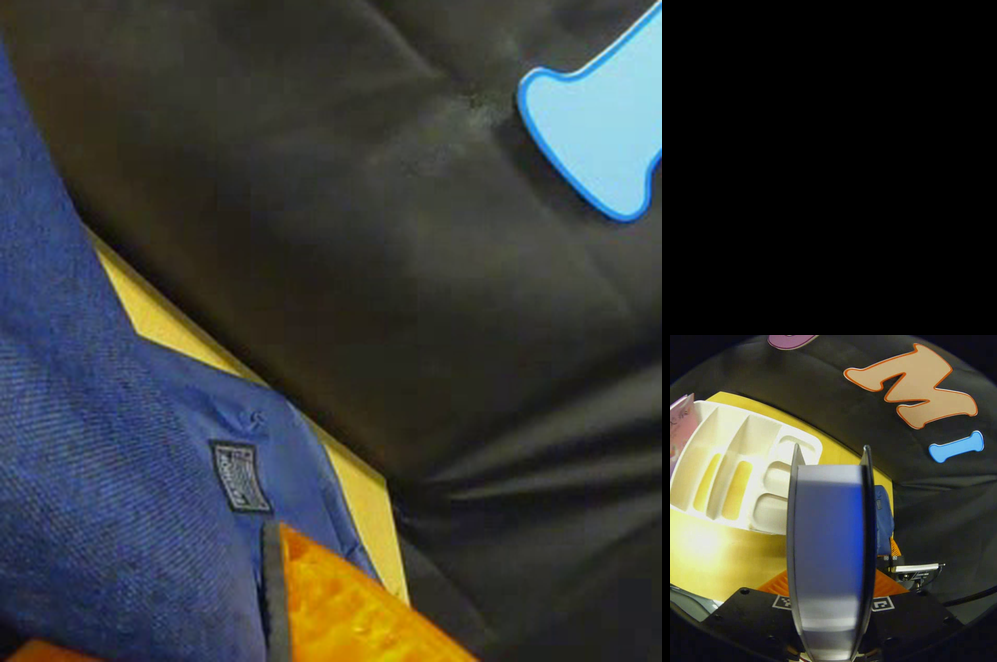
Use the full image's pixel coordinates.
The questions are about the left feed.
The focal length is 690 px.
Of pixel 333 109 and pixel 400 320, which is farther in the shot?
pixel 400 320

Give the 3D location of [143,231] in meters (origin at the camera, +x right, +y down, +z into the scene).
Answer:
(-0.164, -0.098, 0.562)

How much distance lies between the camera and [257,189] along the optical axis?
54.2cm

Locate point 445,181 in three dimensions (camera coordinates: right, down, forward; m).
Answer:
(0.098, -0.140, 0.542)

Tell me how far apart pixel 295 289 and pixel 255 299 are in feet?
0.125

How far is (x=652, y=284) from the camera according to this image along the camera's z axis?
616mm

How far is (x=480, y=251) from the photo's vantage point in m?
0.581

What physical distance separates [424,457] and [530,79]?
45.8 cm

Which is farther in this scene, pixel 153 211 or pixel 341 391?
pixel 341 391

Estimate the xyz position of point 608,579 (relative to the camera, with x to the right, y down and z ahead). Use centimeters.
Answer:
(38.6, 39.6, 81.4)

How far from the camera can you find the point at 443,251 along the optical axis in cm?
57.9

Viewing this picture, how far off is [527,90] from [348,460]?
0.450 meters

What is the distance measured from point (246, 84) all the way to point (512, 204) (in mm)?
252

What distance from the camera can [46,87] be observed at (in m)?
0.485

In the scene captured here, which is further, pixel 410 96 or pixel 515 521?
pixel 515 521

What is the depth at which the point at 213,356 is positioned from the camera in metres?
0.625

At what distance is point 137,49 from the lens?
18.52 inches

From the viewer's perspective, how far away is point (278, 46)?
1.556 ft

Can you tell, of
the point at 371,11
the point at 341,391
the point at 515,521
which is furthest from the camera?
the point at 515,521

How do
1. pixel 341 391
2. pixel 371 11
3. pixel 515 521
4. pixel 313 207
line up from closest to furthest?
pixel 371 11, pixel 313 207, pixel 341 391, pixel 515 521

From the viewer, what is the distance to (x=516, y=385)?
673 millimetres

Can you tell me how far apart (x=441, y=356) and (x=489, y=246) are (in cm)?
13.3

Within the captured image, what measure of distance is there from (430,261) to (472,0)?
25.5cm
